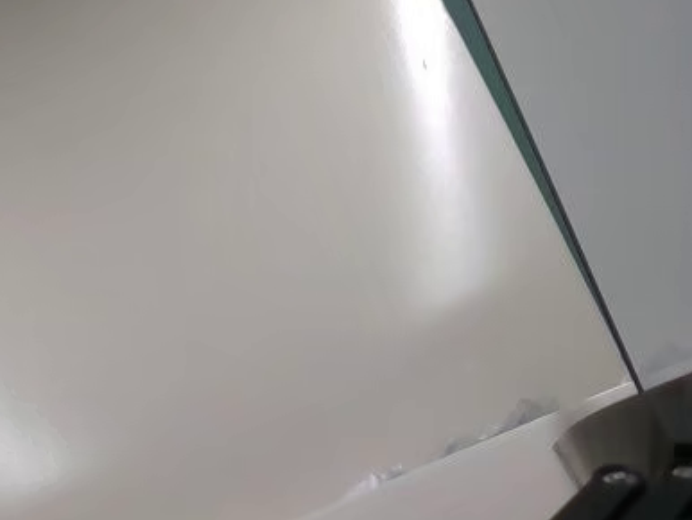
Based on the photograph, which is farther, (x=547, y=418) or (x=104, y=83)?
(x=104, y=83)

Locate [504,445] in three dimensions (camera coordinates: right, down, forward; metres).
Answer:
(0.154, 0.181, 1.050)

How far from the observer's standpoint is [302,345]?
1343 mm

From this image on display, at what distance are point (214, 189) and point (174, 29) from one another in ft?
0.924

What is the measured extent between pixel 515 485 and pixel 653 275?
33.1cm

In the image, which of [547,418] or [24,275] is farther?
[24,275]

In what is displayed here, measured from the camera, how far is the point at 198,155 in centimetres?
150.2

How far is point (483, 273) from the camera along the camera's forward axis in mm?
1322

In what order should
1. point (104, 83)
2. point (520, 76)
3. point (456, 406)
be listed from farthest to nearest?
point (104, 83) → point (456, 406) → point (520, 76)

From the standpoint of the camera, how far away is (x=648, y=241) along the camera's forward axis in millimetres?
766

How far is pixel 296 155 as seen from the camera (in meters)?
1.462

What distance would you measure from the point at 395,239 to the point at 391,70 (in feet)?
0.842

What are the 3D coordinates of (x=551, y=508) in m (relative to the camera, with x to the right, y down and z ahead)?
(0.192, 0.233, 1.010)

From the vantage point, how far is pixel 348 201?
1.412 metres

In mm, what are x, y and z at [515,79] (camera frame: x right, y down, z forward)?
(141, -150, 893)

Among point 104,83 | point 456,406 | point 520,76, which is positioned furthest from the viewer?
point 104,83

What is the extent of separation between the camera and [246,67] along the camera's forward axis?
154.4 centimetres

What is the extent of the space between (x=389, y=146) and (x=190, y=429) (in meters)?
0.442

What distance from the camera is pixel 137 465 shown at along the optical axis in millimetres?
1332

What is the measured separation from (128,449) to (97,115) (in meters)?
0.496

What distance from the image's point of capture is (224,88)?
153.7 centimetres

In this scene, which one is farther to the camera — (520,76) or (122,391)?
(122,391)

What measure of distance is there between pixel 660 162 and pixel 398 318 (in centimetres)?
65.7
